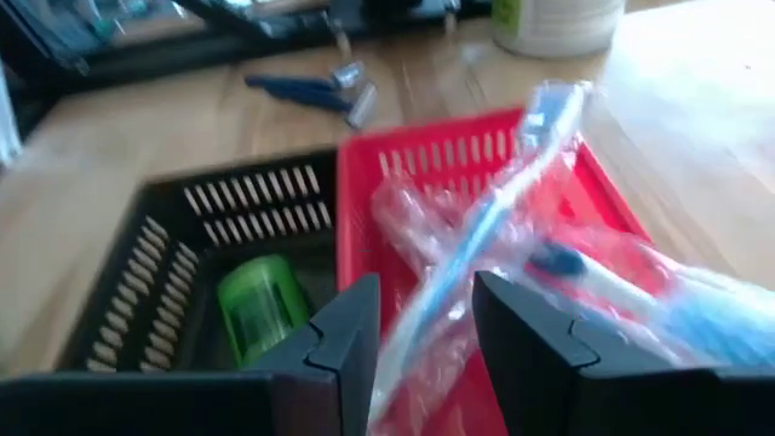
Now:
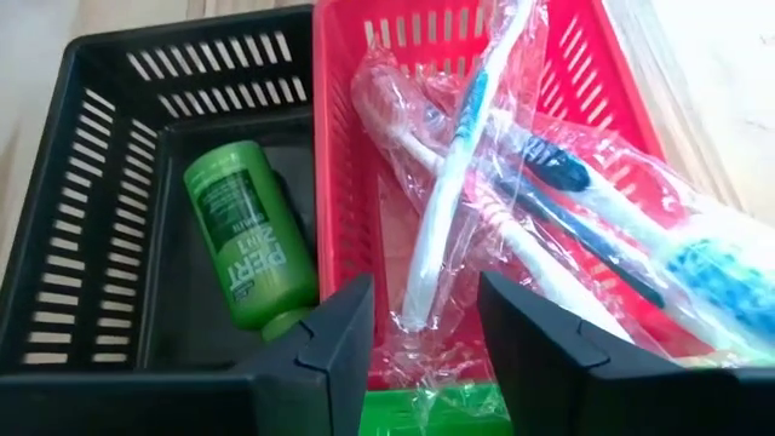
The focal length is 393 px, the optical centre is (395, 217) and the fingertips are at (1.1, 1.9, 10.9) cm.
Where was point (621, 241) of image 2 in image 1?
[619, 316]
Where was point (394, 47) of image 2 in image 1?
[406, 173]
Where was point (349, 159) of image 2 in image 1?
[368, 264]
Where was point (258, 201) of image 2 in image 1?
[284, 309]
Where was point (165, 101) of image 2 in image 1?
[208, 227]
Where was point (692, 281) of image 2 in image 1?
[688, 337]
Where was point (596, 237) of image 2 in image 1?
[596, 316]
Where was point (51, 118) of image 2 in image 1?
[115, 239]
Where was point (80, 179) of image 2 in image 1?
[129, 291]
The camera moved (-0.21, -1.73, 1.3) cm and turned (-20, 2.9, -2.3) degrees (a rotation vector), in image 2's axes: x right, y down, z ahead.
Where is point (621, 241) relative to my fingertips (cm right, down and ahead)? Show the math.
In image 1: (619, 316)
Lens distortion: small
Corrected for the turn = (619, 316) rotated by (20, -2.9, 2.3) degrees = (586, 184)
Shift in y = 184 - 241 = -57 px
Pixels from centre = 184 - 217 = -33 px
Depth = (focal length * move down - pixels from centre * move ahead) / shift = (393 * (-1.73) - (-33) * 1.3) / (-57) = (-679.89 - (-42.9)) / (-57) = -636.99 / (-57) = 11.2 cm
Right of the camera = (x - centre x) * depth / focal length = (621 - 395) * 11.2 / 393 = 6.4 cm
Down from the camera = (y - centre y) * depth / focal length = (241 - 217) * 11.2 / 393 = 0.7 cm
Offset = (right, down, depth) - fingertips = (6.4, 0.7, 11.2) - (1.1, 1.9, 10.9) = (5.3, -1.2, 0.3) cm
Would closing now pinch that exact spot? no
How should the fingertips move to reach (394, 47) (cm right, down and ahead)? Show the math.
In image 1: (406, 173)
Lens distortion: small
Corrected for the turn = (406, 173) rotated by (20, -2.9, 2.3) degrees = (391, 22)
Shift in y = 22 - 47 = -25 px
Pixels from centre = 22 - 217 = -195 px
Depth = (focal length * move down - pixels from centre * move ahead) / shift = (393 * (-1.73) - (-195) * 1.3) / (-25) = (-679.89 - (-253.5)) / (-25) = -426.39 / (-25) = 17.1 cm
Right of the camera = (x - centre x) * depth / focal length = (394 - 395) * 17.1 / 393 = 0.0 cm
Down from the camera = (y - centre y) * depth / focal length = (47 - 217) * 17.1 / 393 = -7.4 cm
Offset = (right, down, depth) - fingertips = (0.0, -7.4, 17.1) - (1.1, 1.9, 10.9) = (-1.1, -9.3, 6.2) cm
Would closing now pinch that exact spot? no
